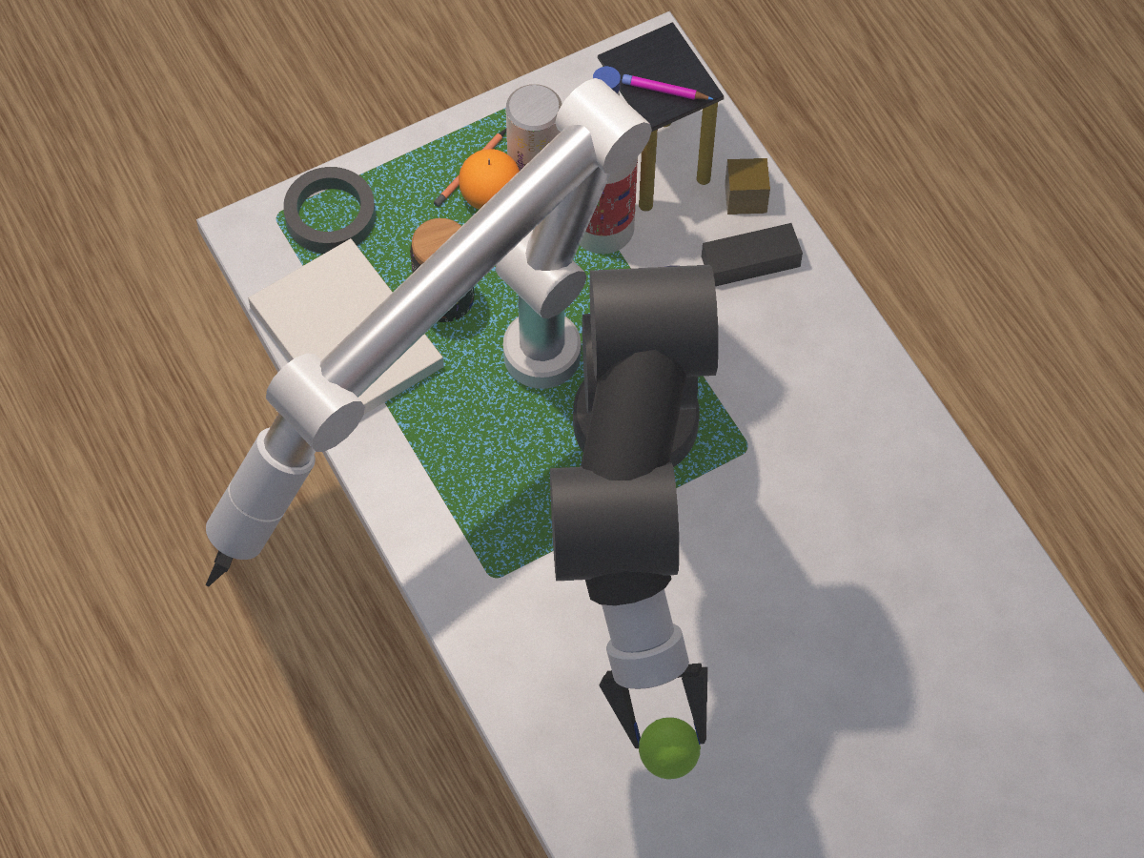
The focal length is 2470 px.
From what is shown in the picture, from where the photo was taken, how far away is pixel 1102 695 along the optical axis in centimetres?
266.8

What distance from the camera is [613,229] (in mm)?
2881

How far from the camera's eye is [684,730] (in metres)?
2.46

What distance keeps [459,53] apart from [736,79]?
1.497 ft

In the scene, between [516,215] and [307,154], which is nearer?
[516,215]

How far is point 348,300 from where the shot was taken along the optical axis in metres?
2.87

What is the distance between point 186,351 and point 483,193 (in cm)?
103.4

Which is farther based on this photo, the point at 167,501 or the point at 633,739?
the point at 167,501

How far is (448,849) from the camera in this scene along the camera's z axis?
11.254 feet

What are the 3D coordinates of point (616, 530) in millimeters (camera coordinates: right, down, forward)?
(42, 96, 2343)

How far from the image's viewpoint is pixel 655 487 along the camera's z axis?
2.35 meters

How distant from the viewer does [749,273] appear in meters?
2.90

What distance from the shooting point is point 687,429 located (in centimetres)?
277.8

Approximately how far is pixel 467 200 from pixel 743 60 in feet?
4.10

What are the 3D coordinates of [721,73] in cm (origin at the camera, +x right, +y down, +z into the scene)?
(24.5, -58.2, 404.5)

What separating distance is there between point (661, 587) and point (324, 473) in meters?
1.39

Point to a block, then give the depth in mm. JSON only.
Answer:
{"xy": [752, 254], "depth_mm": 2890}

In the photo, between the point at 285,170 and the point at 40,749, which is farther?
the point at 285,170
